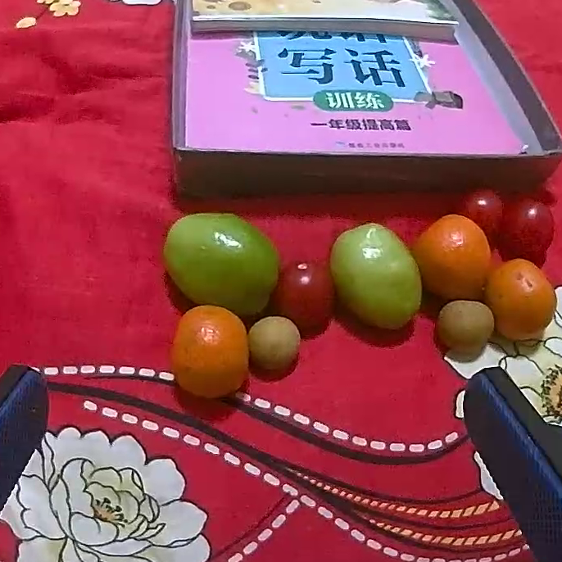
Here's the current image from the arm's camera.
Q: Tell me how wide the red tomato located at column 305, row 288 is.
A. 3 centimetres
B. 6 centimetres
A: A
Q: How wide is the orange located at column 210, row 347, so I know how far to open the claw?
A. 2 centimetres
B. 3 centimetres
A: B
Q: How far from the camera would you say the red tomato located at column 305, row 288 is?
A. 22 centimetres
B. 39 centimetres
C. 13 centimetres
D. 8 centimetres
A: A
